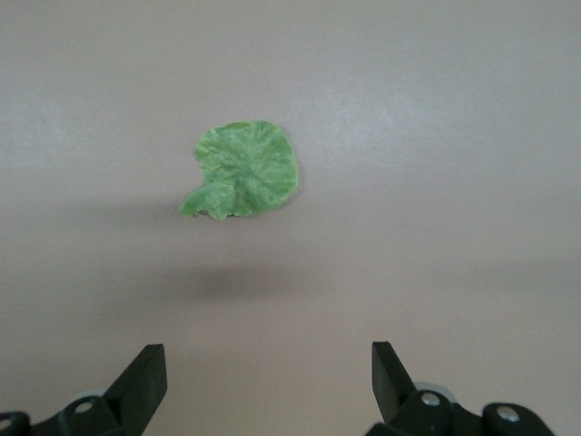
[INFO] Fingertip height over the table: 0.24 m
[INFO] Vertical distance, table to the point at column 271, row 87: 0.00 m
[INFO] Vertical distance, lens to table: 0.39 m
